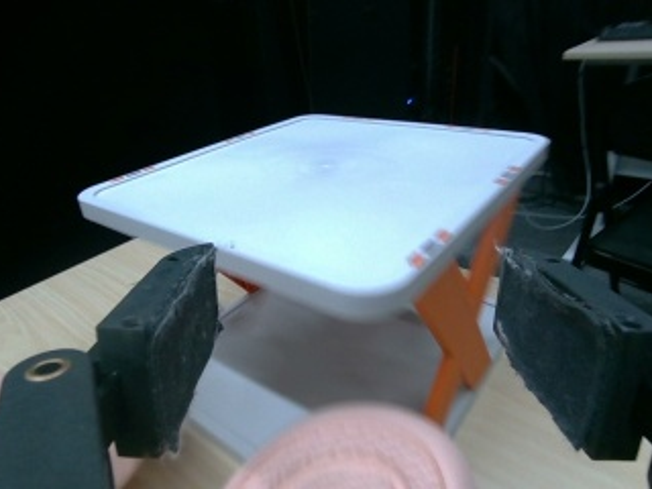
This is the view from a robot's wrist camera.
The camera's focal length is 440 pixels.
> Looking at this photo, what's the depth of the surface at (481, 58)? Reply in plain English.
It's 1.44 meters away.
> Depth difference? the surface at (567, 186) vs. the surface at (56, 263). Reply in plain English.
by 1.11 meters
> Of the surface at (575, 33) and the surface at (479, 274), which is a longer way from the camera? Reply in plain English.
The surface at (575, 33) lies farther out.
> Give an estimate of the distance between the surface at (56, 263) and the surface at (290, 60). Reply in plain English.
About 0.84 meters, straight-line.
> Please compare the surface at (290, 60) and the surface at (536, 465) and say which is nearer to the camera. Reply in plain English.
The closer one is the surface at (536, 465).
